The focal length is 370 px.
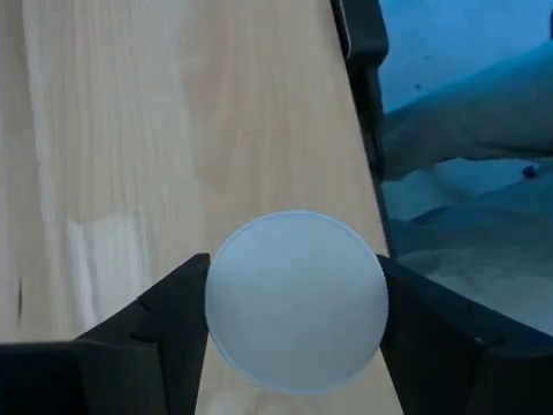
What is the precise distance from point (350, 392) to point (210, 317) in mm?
155

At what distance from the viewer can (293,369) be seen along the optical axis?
90mm

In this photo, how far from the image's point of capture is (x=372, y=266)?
3.62 inches

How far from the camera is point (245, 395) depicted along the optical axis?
20.6 centimetres

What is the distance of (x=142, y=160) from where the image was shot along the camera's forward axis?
22.2cm

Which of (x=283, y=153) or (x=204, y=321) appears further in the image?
(x=283, y=153)

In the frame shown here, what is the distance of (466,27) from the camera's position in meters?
1.219

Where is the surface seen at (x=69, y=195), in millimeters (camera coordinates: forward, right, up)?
(215, -123, 7)

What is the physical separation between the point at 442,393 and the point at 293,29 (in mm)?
229

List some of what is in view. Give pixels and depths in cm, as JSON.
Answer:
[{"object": "wide white-capped bottle", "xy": [296, 302], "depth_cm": 9.1}]

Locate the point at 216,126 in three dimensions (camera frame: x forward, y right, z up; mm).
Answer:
(229, -38, 50)

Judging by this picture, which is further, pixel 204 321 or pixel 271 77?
pixel 271 77

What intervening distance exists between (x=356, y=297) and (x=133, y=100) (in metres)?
0.195

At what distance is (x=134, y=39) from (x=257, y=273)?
0.679 ft

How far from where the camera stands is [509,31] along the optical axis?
48.22 inches

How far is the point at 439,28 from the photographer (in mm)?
1210

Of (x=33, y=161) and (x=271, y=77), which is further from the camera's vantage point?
(x=33, y=161)

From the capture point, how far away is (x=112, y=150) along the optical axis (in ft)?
0.726
